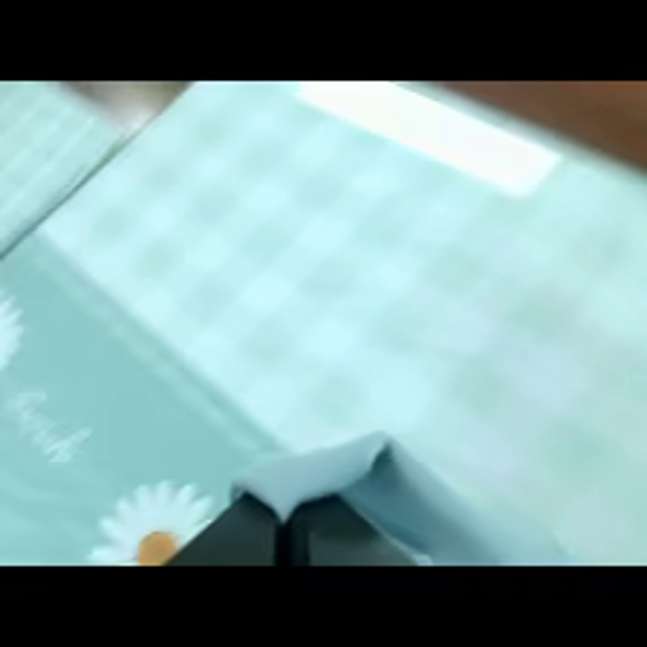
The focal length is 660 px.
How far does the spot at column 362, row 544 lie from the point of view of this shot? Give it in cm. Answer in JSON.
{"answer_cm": 14.0}
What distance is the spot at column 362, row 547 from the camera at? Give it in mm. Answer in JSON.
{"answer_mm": 138}
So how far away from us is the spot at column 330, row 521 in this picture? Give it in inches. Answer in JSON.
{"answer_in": 6.0}
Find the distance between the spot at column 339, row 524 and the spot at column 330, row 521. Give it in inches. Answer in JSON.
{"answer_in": 0.1}
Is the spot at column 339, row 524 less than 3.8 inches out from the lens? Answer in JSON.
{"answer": false}
